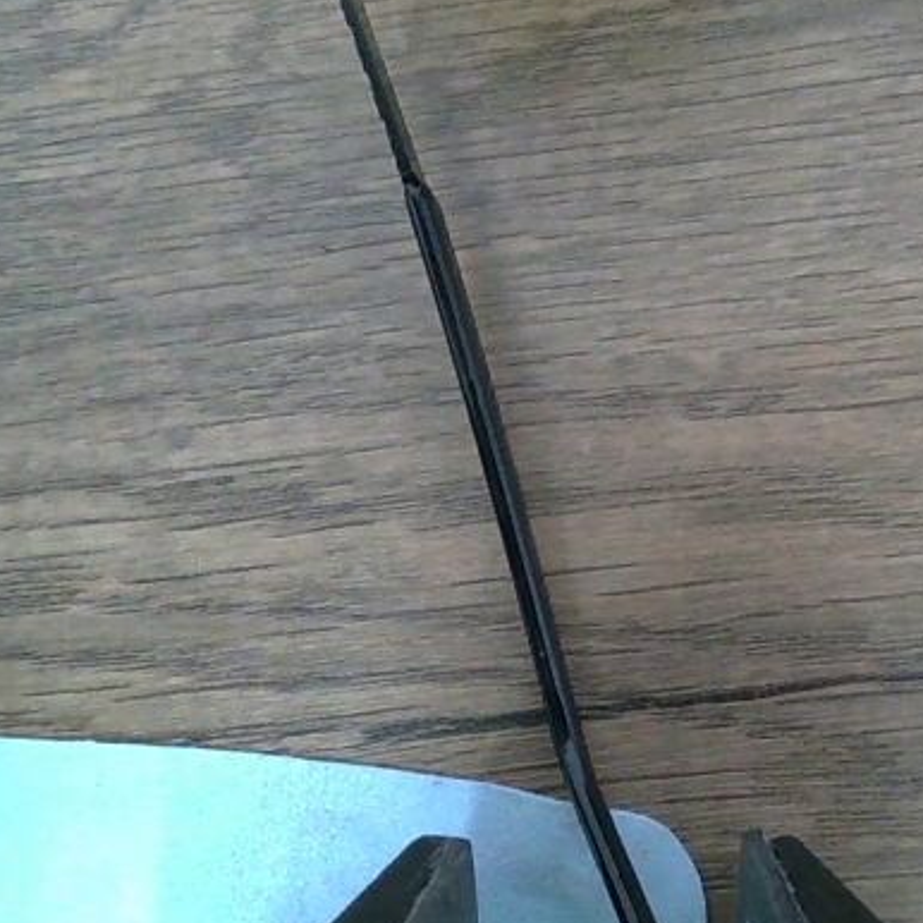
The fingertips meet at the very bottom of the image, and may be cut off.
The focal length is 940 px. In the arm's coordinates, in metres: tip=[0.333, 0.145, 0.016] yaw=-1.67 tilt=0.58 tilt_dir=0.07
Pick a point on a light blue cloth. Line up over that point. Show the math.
Light blue cloth: at (53, 909)
Spot straight below the gripper: (609, 883)
Offset right in the picture: about -0.065 m
Offset up in the picture: about -0.004 m
Picture right, in the arm's axes = (cos(yaw), sin(yaw)) = (cos(-1.67), sin(-1.67)) = (-0.099, -0.995)
Picture up, in the arm's axes = (-sin(yaw), cos(yaw)) = (0.995, -0.099)
Move = offset right * picture right + offset up * picture up = -0.065 * (-0.099, -0.995) + (-0.004) * (0.995, -0.099) = (0.002, 0.065) m
Target = tip + move = (0.333, 0.145) + (0.002, 0.065) = (0.335, 0.210) m
Length of the move = sqrt(0.002^2 + 0.065^2) = 0.065 m
Lined up before moving (within 0.02 m)? 0.065 >= 0.02, so no
